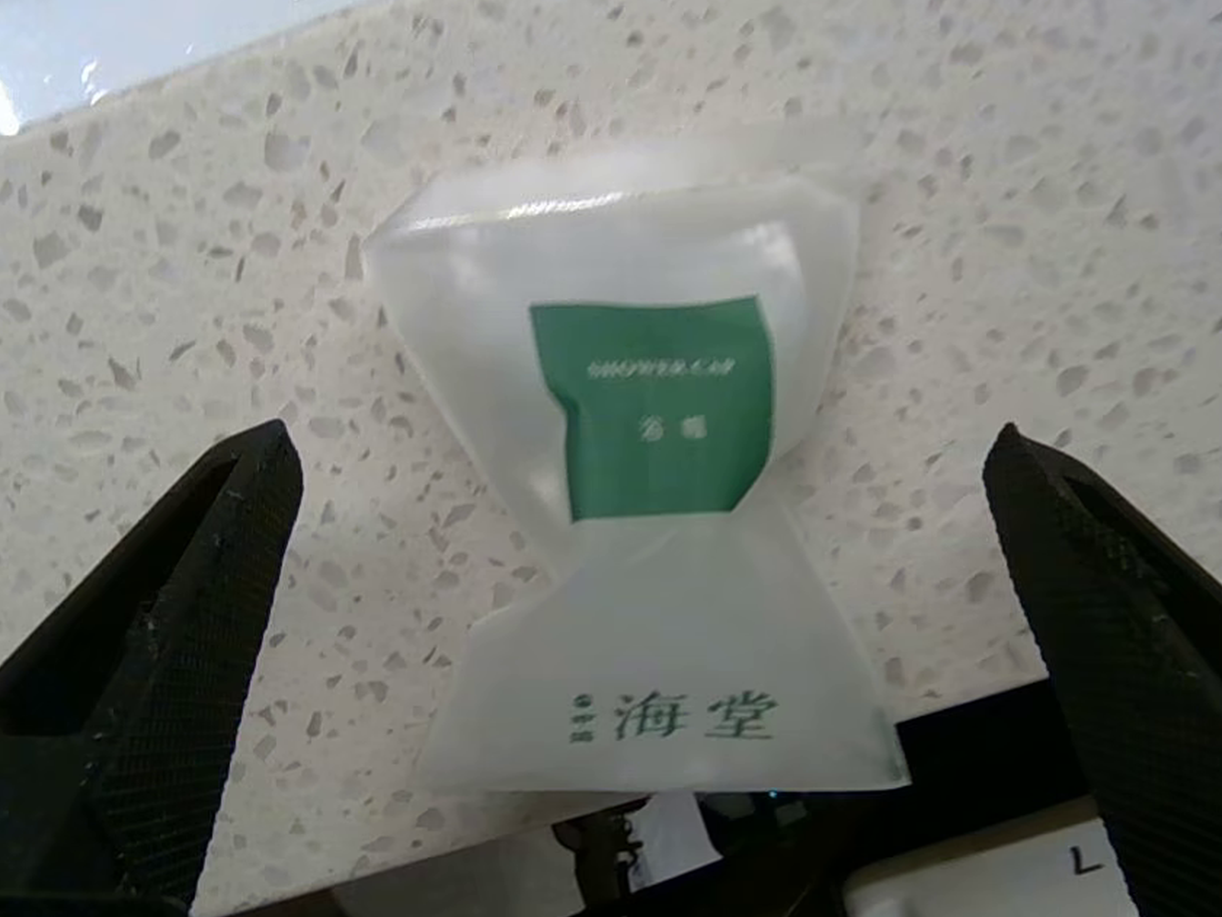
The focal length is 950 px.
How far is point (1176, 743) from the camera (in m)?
0.08
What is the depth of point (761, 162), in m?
0.13
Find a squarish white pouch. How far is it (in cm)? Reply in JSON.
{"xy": [616, 287], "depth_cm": 11.5}
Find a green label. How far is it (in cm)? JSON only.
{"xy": [655, 370], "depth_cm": 11.0}
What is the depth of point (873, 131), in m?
0.13
